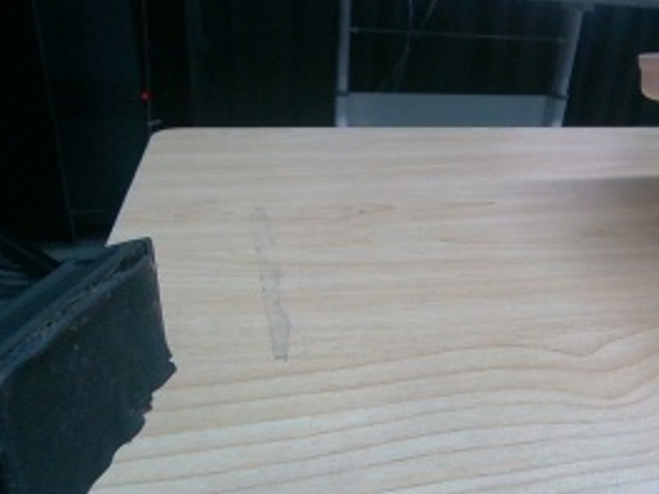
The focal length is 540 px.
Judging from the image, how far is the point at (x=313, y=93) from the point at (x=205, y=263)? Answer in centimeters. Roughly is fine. Approx. 97 cm
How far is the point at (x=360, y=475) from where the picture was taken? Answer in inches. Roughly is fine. Approx. 7 in
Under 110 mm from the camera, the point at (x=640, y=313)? Nope
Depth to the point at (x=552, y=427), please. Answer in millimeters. Approx. 185 mm
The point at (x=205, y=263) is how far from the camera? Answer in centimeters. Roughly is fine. Approx. 29 cm
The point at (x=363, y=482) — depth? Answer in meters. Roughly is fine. Approx. 0.17 m
